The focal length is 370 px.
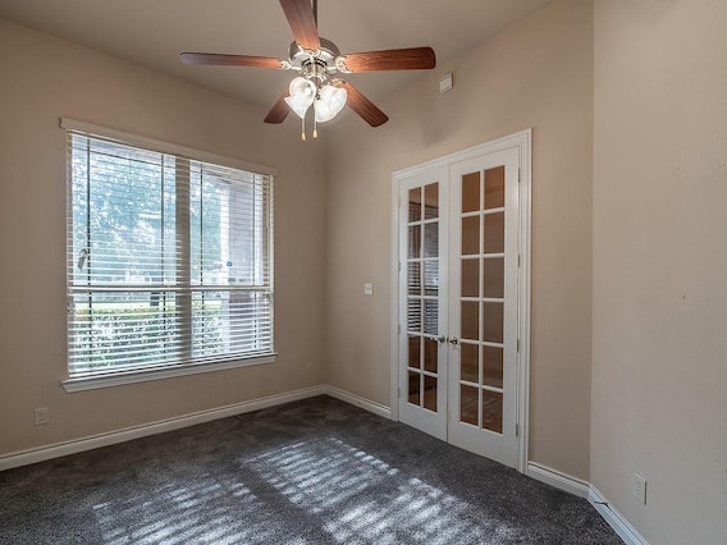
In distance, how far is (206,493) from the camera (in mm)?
2388

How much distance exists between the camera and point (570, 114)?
7.56ft

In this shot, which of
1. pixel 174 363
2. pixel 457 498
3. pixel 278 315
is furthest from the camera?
pixel 278 315

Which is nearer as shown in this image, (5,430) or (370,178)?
(5,430)

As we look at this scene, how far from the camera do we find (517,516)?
2062 millimetres

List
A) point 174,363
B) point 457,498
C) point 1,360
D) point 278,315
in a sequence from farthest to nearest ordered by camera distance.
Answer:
point 278,315 → point 174,363 → point 1,360 → point 457,498

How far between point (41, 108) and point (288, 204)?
6.85ft

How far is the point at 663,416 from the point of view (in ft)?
5.27

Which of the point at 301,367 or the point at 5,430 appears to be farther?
the point at 301,367

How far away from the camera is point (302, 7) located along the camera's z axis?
1542mm

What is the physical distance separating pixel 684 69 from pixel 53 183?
3.97m

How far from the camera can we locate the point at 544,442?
2.41 m

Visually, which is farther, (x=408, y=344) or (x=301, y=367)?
(x=301, y=367)

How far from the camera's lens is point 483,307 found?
281 centimetres

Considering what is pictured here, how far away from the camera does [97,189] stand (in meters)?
3.06

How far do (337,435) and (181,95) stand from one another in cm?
342

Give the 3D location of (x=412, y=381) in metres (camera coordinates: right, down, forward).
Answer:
(0.47, 1.02, 3.41)

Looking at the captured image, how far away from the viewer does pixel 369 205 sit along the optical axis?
388cm

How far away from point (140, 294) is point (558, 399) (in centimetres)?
339

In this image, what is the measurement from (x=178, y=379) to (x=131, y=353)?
47cm

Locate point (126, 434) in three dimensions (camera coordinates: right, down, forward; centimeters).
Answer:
(-198, 135, 317)

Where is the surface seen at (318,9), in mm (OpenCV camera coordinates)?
(-303, -1797, 2521)

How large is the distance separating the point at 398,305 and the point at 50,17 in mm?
3409
